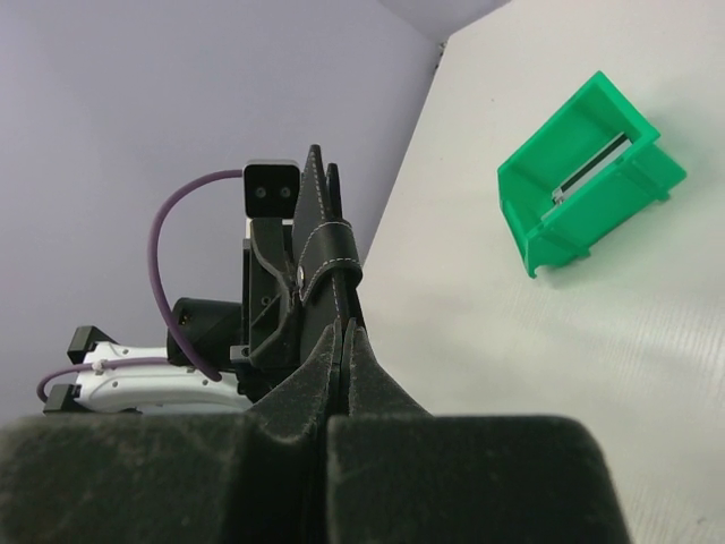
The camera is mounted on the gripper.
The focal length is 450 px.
Q1. In three-dimensional space, how far apart are the spot at (x=672, y=366) and the spot at (x=11, y=231)? A rough figure will do. Write numbers in words.
A1. Eighty-eight centimetres

Q2. How far from the camera would you say the spot at (x=644, y=129) is? A rough figure will do. Write numbers in words.
A2. Thirty-seven centimetres

Q3. Camera-to-spot at (x=672, y=366) range? A rough figure will do. Write numbers in words.
A3. Thirty-seven centimetres

Q4. camera to the spot at (x=368, y=453) longer than camera to the spot at (x=32, y=124)?
A4. No

Q5. distance camera the spot at (x=497, y=206)
A rough figure will do. Write numbers in words.
A5. Sixty-two centimetres

Q6. From this vantage point, how far off is the spot at (x=20, y=373)? A rough figure will do. Write numbers in words.
A6. Seventy-two centimetres

Q7. In this picture, how far from the camera is the spot at (x=11, y=231)? A rough figure will do. Write numbers in words.
A7. Sixty-nine centimetres

